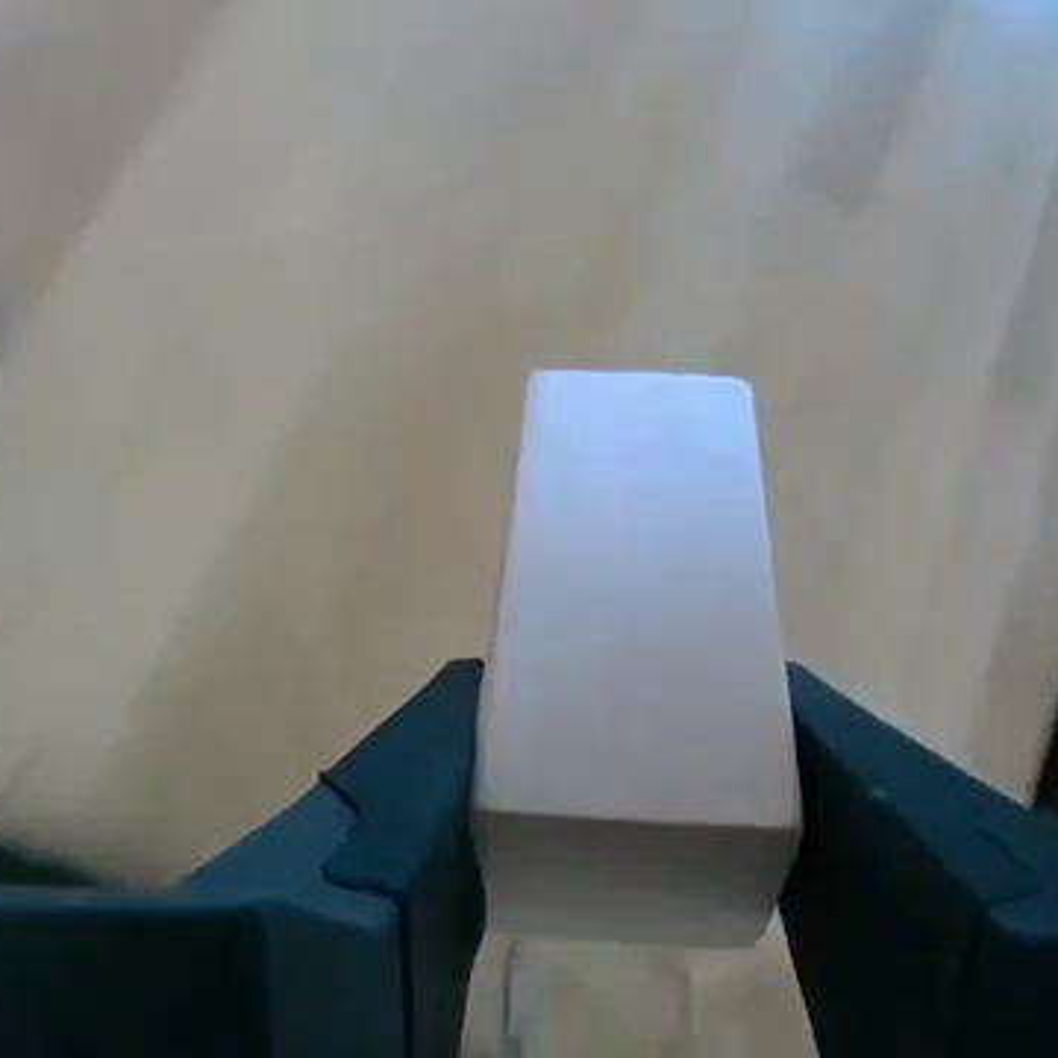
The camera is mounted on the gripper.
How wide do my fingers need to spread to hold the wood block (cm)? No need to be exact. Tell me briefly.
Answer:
Approximately 3 cm.
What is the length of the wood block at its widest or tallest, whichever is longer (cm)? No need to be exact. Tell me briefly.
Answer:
That's around 6 cm.
